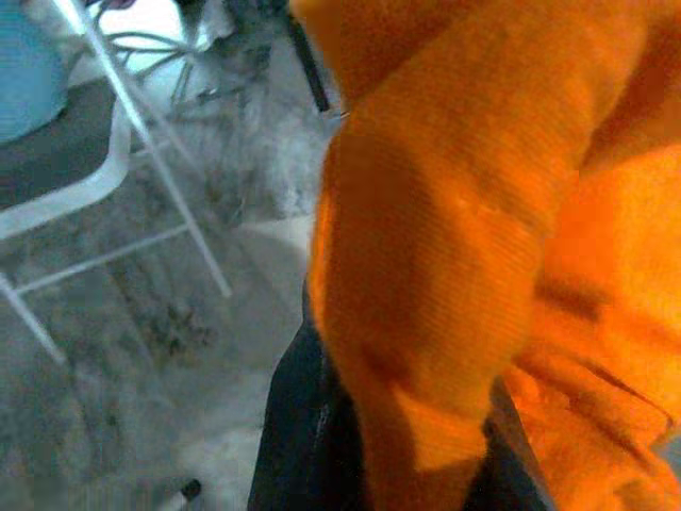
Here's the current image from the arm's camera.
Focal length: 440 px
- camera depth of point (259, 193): 1117 millimeters
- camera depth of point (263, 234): 1032 millimeters
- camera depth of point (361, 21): 61 millimeters
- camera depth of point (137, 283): 1015 millimeters
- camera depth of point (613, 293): 88 millimeters
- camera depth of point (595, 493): 89 millimeters
